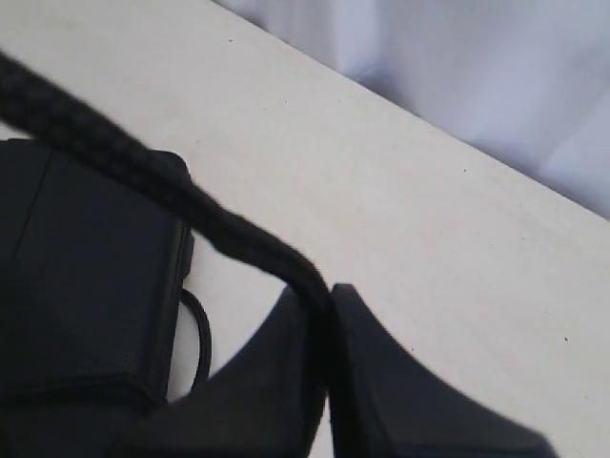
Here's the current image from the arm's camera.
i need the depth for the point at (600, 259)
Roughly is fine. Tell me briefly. Approximately 36 centimetres.
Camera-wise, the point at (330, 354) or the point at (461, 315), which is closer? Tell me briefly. Looks like the point at (330, 354).
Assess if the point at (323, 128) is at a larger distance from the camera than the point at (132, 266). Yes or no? yes
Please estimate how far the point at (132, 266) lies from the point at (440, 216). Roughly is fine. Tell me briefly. About 23 centimetres.
